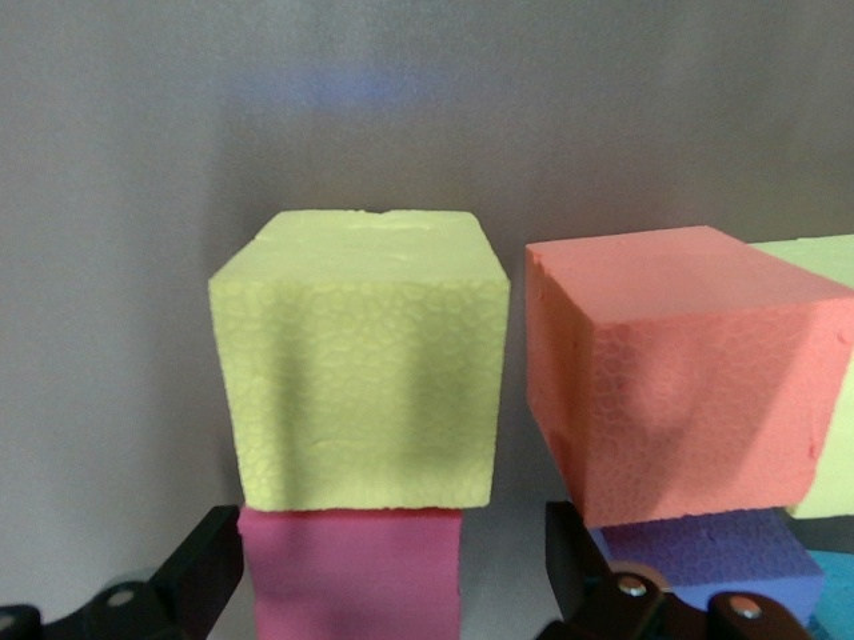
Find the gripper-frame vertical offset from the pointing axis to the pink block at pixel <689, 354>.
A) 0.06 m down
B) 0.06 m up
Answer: B
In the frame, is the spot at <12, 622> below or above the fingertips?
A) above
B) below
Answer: B
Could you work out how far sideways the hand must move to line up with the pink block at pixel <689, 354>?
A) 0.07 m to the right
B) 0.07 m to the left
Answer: A
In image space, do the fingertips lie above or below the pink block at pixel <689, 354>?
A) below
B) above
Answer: A
